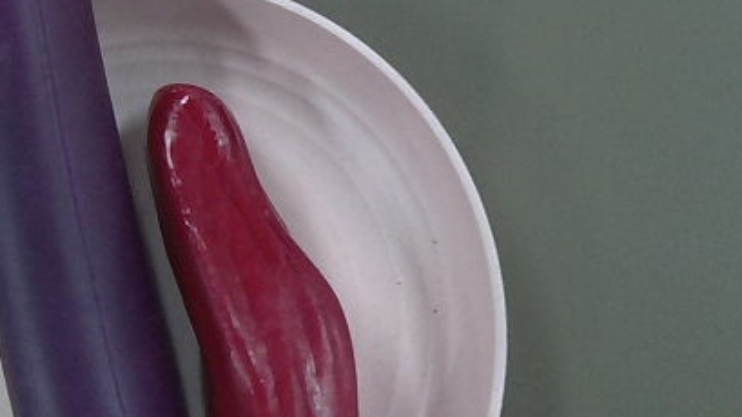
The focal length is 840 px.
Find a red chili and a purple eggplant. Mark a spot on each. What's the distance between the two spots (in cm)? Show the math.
Red chili: at (265, 368), depth: about 20.8 cm
Purple eggplant: at (48, 243), depth: about 20.4 cm
Difference across the image: about 6.1 cm
Depth difference = 20.8 - 20.4 = 0.4 cm
Straight-line distance = sqrt(difference across the image^2 + depth difference^2) = sqrt(6.1^2 + 0.4^2) = 6.1 cm
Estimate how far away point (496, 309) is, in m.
0.216
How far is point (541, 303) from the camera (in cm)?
24.5
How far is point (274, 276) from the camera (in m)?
0.215
